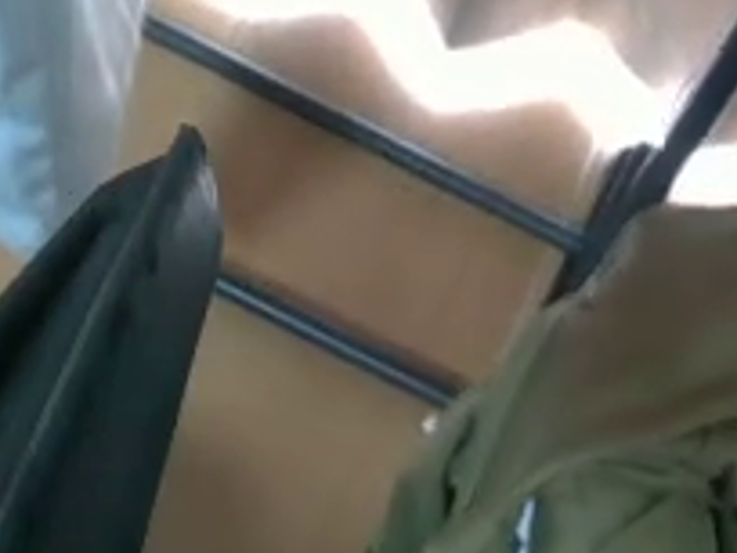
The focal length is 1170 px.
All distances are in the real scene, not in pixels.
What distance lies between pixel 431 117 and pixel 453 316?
16.0 centimetres

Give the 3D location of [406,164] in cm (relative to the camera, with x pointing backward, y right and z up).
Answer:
(-87.0, 3.2, 8.3)

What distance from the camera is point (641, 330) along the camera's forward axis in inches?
14.67

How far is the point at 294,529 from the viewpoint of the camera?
771 millimetres

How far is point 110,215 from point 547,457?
0.780 feet

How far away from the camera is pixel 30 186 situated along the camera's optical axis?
1.945 ft

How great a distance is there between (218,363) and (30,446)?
0.707 meters

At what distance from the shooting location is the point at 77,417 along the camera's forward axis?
0.115 meters

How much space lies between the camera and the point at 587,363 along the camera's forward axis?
372 millimetres

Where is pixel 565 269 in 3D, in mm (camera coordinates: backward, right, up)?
(-815, 141, 5)

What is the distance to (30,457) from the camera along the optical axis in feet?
0.352

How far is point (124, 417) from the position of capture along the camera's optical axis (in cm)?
12.6

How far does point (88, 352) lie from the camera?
0.392ft

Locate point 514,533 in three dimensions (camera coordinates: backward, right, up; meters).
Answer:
(-0.359, 0.046, -0.078)

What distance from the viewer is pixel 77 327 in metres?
0.122

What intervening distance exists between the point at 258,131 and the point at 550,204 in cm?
22.0

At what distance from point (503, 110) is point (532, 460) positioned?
0.576m
